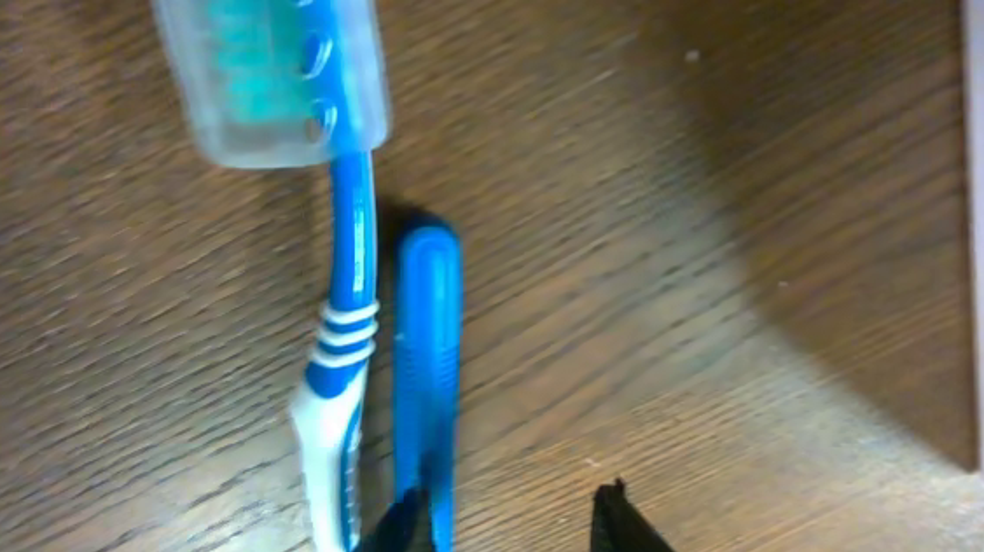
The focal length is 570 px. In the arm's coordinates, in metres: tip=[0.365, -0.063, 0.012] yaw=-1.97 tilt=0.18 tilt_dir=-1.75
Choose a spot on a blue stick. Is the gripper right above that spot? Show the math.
Blue stick: at (429, 350)
Spot straight below the gripper: (494, 434)
Gap right in the picture ~ -0.012 m
Gap up in the picture ~ 0.024 m
Picture right, in the arm's axes = (cos(yaw), sin(yaw)) = (cos(-1.97), sin(-1.97)) = (-0.389, -0.921)
Picture up, in the arm's axes = (-sin(yaw), cos(yaw)) = (0.921, -0.389)
Move = gap right * picture right + gap up * picture up = -0.012 * (-0.389, -0.921) + 0.024 * (0.921, -0.389) = (0.027, 0.002) m
Target = tip + move = (0.365, -0.063) + (0.027, 0.002) = (0.392, -0.061) m
Length of the move = sqrt(0.027**2 + 0.002**2) = 0.027 m
Lined up (within 0.02 m)? 0.027 >= 0.02, so no
